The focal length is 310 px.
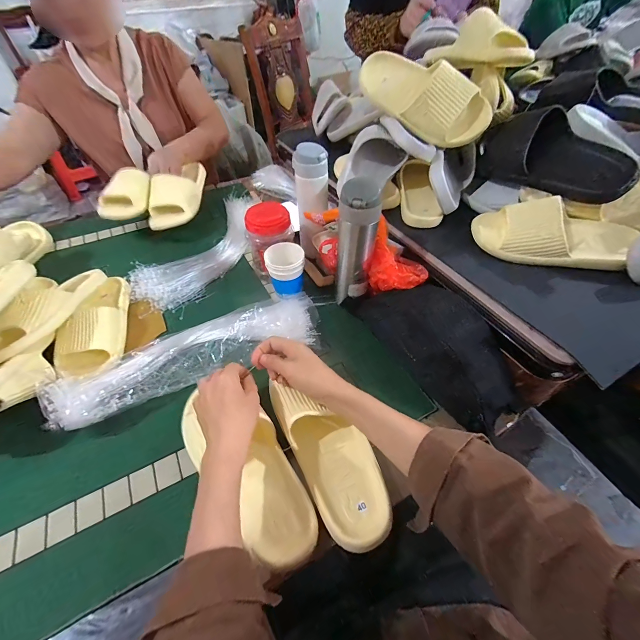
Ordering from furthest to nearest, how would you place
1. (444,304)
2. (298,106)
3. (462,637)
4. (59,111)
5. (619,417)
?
(298,106) > (59,111) > (619,417) > (444,304) > (462,637)

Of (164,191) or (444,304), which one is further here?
(164,191)

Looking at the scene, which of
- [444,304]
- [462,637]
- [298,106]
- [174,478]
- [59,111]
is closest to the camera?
[462,637]

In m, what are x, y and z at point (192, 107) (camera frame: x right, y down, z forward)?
(-0.392, -0.655, 0.965)

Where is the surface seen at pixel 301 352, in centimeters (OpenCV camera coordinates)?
(-2.4, 4.2, 41.1)

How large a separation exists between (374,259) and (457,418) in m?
0.285

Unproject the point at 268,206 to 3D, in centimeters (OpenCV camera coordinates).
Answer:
(-9.8, -21.4, 59.2)

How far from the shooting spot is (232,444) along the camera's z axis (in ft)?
1.070

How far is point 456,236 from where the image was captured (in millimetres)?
563

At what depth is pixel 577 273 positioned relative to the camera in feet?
1.627

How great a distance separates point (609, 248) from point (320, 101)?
2.429 ft

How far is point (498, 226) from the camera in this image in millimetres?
538

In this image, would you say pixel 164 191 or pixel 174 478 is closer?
pixel 174 478

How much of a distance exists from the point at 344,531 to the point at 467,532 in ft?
0.436

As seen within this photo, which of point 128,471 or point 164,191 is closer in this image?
point 128,471

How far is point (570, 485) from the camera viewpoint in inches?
42.15

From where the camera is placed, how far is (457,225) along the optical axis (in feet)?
1.879

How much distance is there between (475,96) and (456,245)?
0.261 meters

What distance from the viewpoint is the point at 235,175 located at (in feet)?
4.384

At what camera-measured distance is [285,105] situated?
5.952 ft

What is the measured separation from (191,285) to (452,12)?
43.06 inches

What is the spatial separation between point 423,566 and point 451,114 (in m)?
0.731

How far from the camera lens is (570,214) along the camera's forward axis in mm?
529
